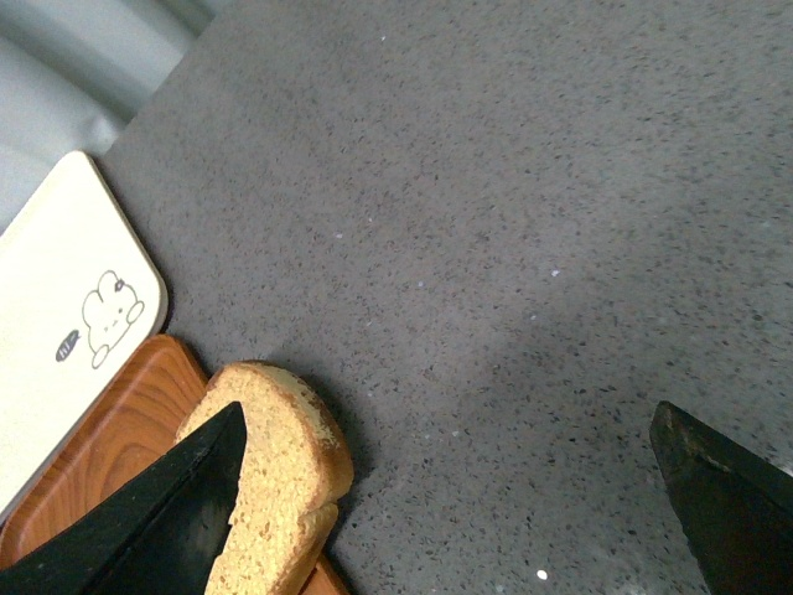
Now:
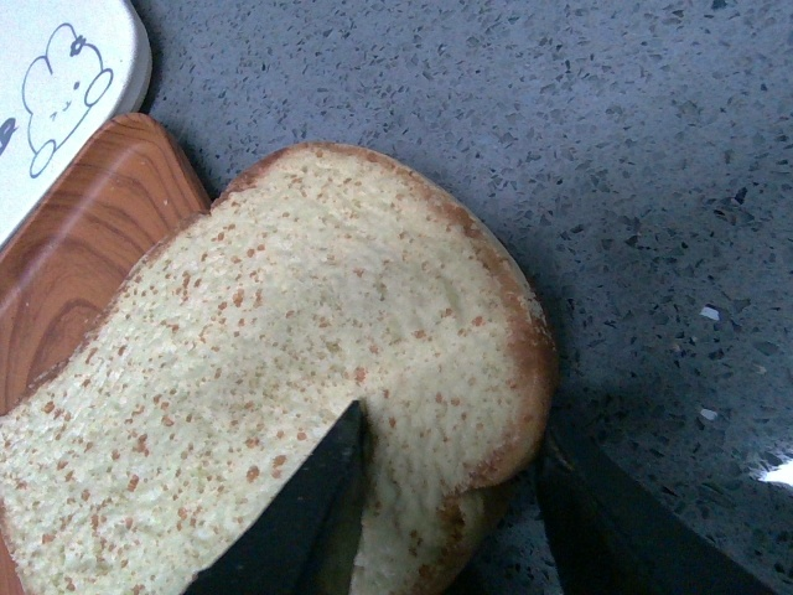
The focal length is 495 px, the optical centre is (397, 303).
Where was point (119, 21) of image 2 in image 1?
[146, 273]
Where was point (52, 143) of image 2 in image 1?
[106, 346]
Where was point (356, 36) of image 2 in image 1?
[277, 289]
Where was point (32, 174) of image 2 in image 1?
[94, 366]
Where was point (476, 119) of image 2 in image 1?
[333, 334]
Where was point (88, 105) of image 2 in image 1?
[129, 323]
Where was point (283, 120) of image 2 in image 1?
[244, 333]
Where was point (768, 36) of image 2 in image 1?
[436, 300]
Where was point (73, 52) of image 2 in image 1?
[116, 289]
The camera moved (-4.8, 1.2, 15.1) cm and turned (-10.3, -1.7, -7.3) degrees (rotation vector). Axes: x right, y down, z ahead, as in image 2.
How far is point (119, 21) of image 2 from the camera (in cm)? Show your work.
Match in image 1: (146, 273)
Lens distortion: small
Corrected for the turn = (146, 273) rotated by (10.3, 1.7, 7.3) degrees = (168, 151)
Disparity in y = 151 - 21 = 130 px
Pixels from centre = 151 - 303 = -152 px
Depth = (focal length × move down - pixels from centre × move ahead) / disparity = (495 × 1.2 - (-152) × 15.1) / 130 = (594 - (-2295.2)) / 130 = 2889.2 / 130 = 22.2 cm
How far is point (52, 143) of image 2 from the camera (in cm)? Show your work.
Match in image 1: (106, 346)
Lens distortion: small
Corrected for the turn = (106, 346) rotated by (10.3, 1.7, 7.3) degrees = (126, 221)
Disparity in y = 221 - 143 = 78 px
Pixels from centre = 221 - 303 = -82 px
Depth = (focal length × move down - pixels from centre × move ahead) / disparity = (495 × 1.2 - (-82) × 15.1) / 78 = (594 - (-1238.2)) / 78 = 1832.2 / 78 = 23.5 cm
